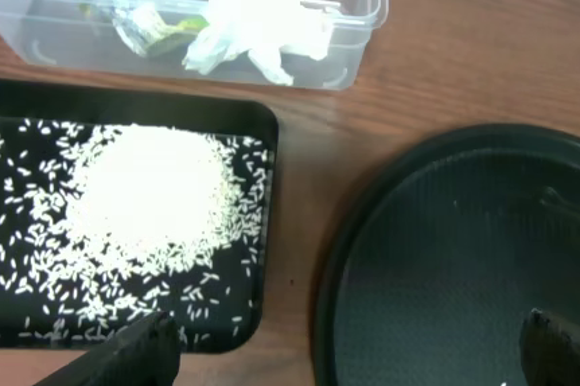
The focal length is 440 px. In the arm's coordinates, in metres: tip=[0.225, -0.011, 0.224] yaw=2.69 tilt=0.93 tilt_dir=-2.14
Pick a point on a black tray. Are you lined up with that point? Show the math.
Black tray: pixel (508, 223)
Where the gripper would land if it went straight down: (294, 376)
Gap right in the picture ≈ 0.173 m
Gap up in the picture ≈ 0.120 m
Picture right, in the arm's axes = (cos(yaw), sin(yaw)) = (cos(2.69), sin(2.69)) = (-0.900, 0.436)
Picture up, in the arm's axes = (-sin(yaw), cos(yaw)) = (-0.436, -0.900)
Move = gap right × picture right + gap up × picture up = 0.173 × (-0.900, 0.436) + 0.120 × (-0.436, -0.900) = (-0.208, -0.033) m
Target = tip + move = (0.225, -0.011) + (-0.208, -0.033) = (0.017, -0.044) m
Distance to move = √((-0.208)² + (-0.033)²) = 0.211 m
Lined up (within 0.02 m)? 0.211 ≥ 0.02, so no
